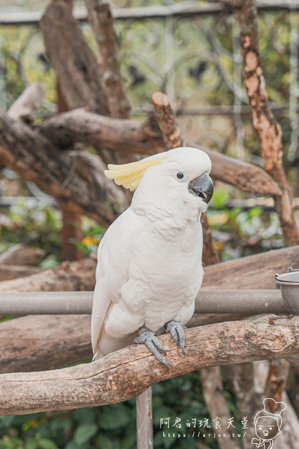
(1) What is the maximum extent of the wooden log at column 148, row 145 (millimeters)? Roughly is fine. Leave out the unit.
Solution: 625
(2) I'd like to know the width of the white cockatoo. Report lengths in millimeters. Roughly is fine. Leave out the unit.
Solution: 173
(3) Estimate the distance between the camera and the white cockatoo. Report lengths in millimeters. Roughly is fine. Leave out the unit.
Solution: 842
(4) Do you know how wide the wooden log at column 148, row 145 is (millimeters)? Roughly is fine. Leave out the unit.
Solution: 95
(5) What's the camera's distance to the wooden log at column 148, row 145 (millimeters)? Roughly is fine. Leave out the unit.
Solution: 1286
